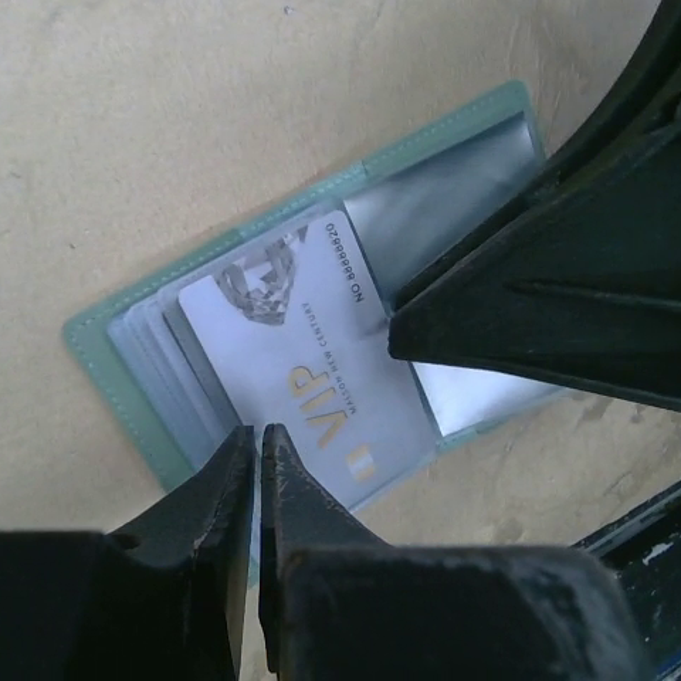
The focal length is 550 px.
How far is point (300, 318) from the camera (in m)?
0.162
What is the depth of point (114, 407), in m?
0.163
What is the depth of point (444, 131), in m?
0.177
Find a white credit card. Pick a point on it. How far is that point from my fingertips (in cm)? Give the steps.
Where the fingertips would meet: at (258, 438), depth: about 14.8 cm
White credit card: at (287, 319), depth: about 16.1 cm
Forward = object depth - fingertip depth = 16.1 - 14.8 = 1.3 cm
Right of the fingertips: about 0.8 cm
Down from the fingertips: about -3.2 cm
Straight-line distance = sqrt(forward^2 + right^2 + down^2) = sqrt(1.3^2 + 0.8^2 + (-3.2)^2) = 3.5 cm
